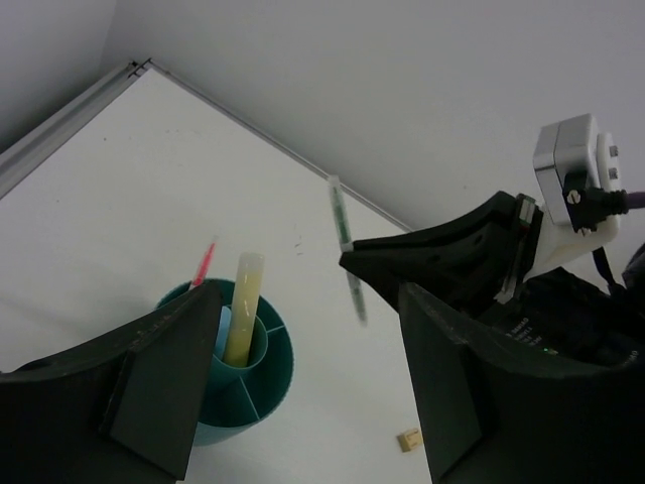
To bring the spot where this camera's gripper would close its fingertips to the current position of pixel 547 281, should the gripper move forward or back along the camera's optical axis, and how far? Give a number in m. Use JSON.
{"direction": "forward", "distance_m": 0.071}

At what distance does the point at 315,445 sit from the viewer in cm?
46.3

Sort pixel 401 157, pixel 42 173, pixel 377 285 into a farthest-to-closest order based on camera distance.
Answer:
1. pixel 401 157
2. pixel 42 173
3. pixel 377 285

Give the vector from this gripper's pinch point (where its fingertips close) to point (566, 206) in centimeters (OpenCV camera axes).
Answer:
(11.4, -3.5, 2.5)

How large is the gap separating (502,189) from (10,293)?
87.2cm

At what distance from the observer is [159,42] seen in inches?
28.44

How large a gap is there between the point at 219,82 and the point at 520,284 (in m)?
0.72

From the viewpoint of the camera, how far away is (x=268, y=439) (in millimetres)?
436

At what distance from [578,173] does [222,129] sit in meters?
0.64

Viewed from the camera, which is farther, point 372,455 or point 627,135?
point 627,135

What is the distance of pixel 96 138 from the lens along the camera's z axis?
0.53m

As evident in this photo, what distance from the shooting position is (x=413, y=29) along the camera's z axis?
2.218ft

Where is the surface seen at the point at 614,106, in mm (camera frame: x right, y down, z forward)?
(542, -256, 736)

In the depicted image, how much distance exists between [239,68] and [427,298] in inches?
29.01

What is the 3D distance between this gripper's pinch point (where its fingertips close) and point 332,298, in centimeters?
47.7

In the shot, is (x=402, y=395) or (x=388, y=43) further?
(x=388, y=43)

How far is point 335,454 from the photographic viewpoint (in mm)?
470

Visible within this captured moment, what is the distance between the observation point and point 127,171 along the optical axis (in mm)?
533

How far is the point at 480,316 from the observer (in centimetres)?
22.7

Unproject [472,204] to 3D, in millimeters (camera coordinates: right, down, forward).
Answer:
(336, -89, 908)

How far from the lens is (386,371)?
23.53 inches

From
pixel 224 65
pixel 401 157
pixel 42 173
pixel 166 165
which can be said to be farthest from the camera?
pixel 401 157

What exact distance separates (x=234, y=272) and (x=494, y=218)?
389mm

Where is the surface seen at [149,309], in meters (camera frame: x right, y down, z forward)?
(-0.200, 0.075, 0.445)

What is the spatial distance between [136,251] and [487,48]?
2.150 feet

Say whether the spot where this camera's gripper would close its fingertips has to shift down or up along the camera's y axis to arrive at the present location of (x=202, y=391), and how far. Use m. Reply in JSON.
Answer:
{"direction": "down", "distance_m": 0.030}

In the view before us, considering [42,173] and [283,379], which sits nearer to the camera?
[283,379]
